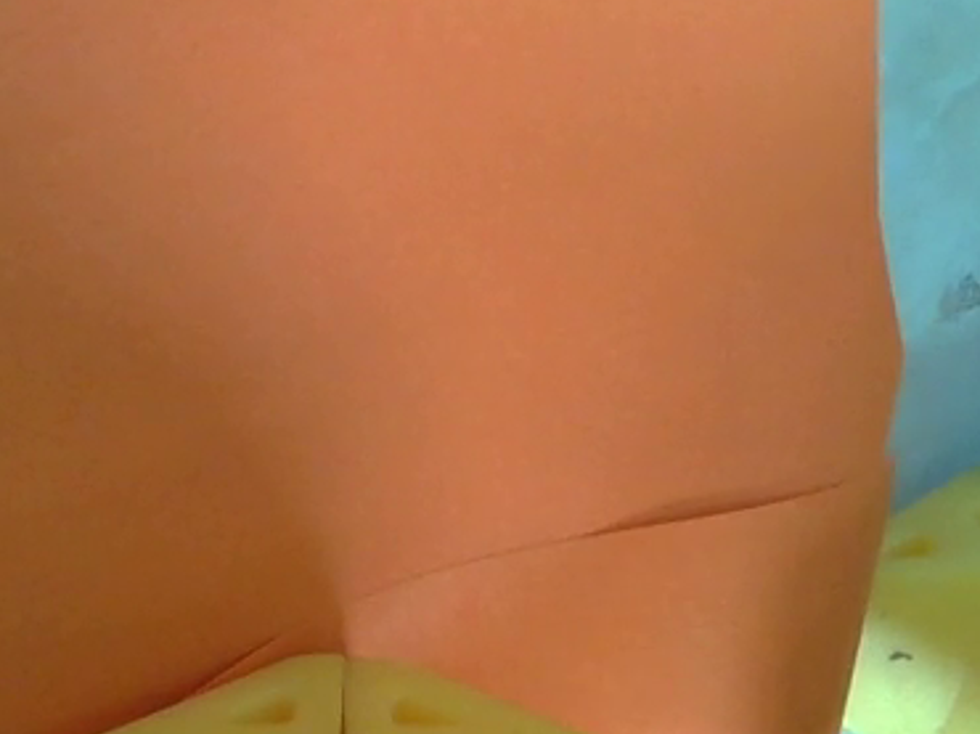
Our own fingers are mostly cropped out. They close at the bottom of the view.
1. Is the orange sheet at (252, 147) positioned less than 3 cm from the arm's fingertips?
nope
